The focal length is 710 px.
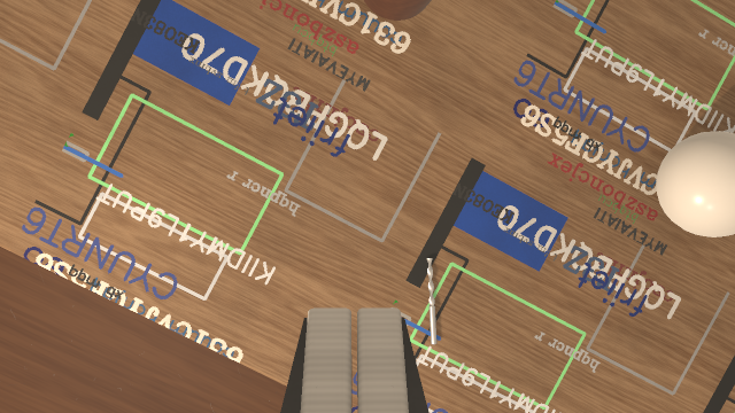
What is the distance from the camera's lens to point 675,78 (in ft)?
1.320

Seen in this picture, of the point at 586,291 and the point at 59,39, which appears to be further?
the point at 586,291

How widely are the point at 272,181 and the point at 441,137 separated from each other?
9.6cm

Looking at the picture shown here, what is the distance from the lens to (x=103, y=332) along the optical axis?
975 millimetres

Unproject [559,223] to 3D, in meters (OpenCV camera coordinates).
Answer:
(0.109, 0.009, 0.402)

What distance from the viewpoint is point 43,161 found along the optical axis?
14.66 inches

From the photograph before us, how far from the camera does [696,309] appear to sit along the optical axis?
414mm

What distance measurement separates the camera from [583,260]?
405 mm

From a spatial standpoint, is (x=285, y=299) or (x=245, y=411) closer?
(x=285, y=299)

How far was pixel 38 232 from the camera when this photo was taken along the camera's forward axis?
0.375m

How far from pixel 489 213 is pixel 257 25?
0.163m

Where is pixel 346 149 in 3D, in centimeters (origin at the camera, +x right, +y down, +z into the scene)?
(-1.2, -3.1, 38.7)

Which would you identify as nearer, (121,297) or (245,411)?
(121,297)

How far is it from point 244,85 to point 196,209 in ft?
0.234

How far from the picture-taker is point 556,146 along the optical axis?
39.8cm

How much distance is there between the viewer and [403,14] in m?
0.368

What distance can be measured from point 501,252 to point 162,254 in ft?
0.614
